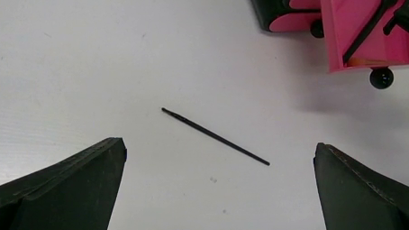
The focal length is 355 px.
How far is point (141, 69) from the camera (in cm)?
45.3
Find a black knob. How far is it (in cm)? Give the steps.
Pixel: (381, 78)
Endpoints: (370, 78), (393, 78)
Size in the image = 393 - 370 = 23 px
Actual size: about 2.9 cm
Depth = focal length * actual size / size in the image = 355 * 2.9 / 23 = 44.8 cm
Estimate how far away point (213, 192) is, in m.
0.435
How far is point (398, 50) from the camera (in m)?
0.515
